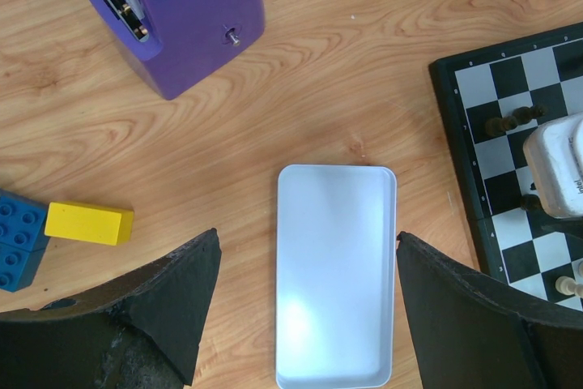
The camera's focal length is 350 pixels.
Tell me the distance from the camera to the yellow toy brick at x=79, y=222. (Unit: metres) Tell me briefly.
0.252 metres, roughly.
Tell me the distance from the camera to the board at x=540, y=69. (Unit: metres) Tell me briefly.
0.307 metres, roughly.
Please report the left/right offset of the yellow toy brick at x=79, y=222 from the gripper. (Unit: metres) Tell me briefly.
Maybe 0.167 metres to the left.
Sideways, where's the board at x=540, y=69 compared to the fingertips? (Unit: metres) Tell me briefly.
Something like 0.204 metres to the right.
